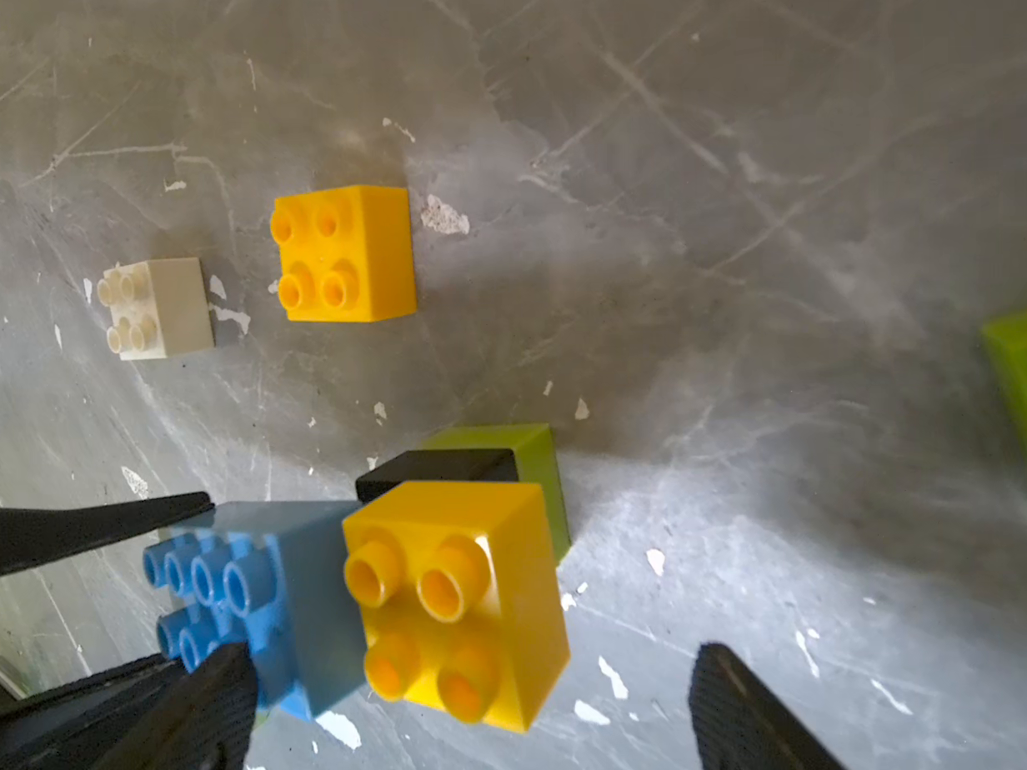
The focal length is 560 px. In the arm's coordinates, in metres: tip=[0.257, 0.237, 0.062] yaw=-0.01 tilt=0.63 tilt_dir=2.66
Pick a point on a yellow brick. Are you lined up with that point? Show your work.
Yellow brick: pixel (451, 582)
Where the gripper would land if lowered vertically: (465, 674)
Offset right in the image ≈ -0.001 m
Offset up in the image ≈ 0.017 m
Image right, in the arm's axes = (cos(yaw), sin(yaw)) = (cos(-0.01), sin(-0.01)) = (1.000, -0.010)
Image up, in the arm's axes = (-sin(yaw), cos(yaw)) = (0.010, 1.000)
Move = offset right × image right + offset up × image up = -0.001 × (1.000, -0.010) + 0.017 × (0.010, 1.000) = (-0.001, 0.017) m
Goal = tip + move = (0.257, 0.237) + (-0.001, 0.017) = (0.256, 0.254) m
Length of the move = √((-0.001)² + 0.017²) = 0.017 m
Lined up (within 0.02 m)? 0.017 < 0.02, so yes
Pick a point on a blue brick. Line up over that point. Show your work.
Blue brick: pixel (256, 571)
Where the gripper would land if lowered vertically: (465, 674)
Offset right in the image ≈ -0.035 m
Offset up in the image ≈ 0.014 m
Image right, in the arm's axes = (cos(yaw), sin(yaw)) = (cos(-0.01), sin(-0.01)) = (1.000, -0.010)
Image up, in the arm's axes = (-sin(yaw), cos(yaw)) = (0.010, 1.000)
Move = offset right × image right + offset up × image up = -0.035 × (1.000, -0.010) + 0.014 × (0.010, 1.000) = (-0.035, 0.014) m
Goal = tip + move = (0.257, 0.237) + (-0.035, 0.014) = (0.222, 0.251) m
Length of the move = √((-0.035)² + 0.014²) = 0.038 m
Lined up to begin with (within 0.02 m)? 0.038 ≥ 0.02, so no
